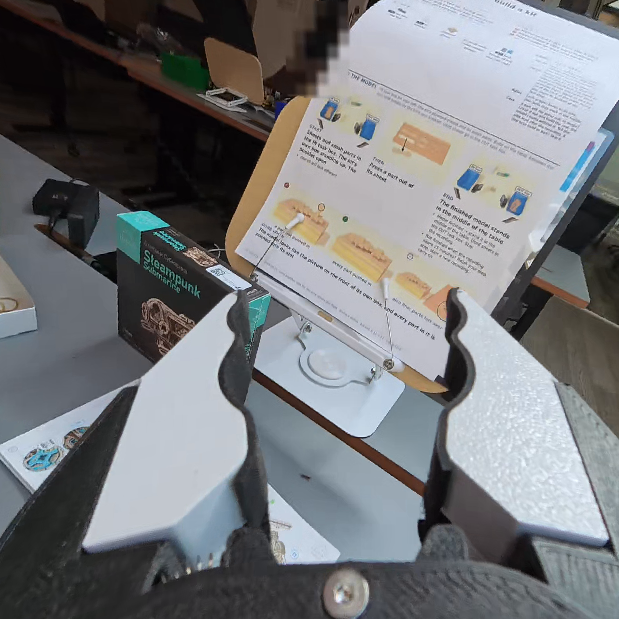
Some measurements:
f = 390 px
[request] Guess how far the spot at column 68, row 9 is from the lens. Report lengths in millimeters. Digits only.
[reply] 2187
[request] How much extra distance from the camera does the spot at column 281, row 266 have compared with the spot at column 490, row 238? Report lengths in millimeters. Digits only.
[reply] 97
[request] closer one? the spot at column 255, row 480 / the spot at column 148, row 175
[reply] spot at column 255, row 480
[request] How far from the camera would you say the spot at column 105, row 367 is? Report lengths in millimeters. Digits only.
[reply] 492
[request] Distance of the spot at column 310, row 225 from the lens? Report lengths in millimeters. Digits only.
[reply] 462
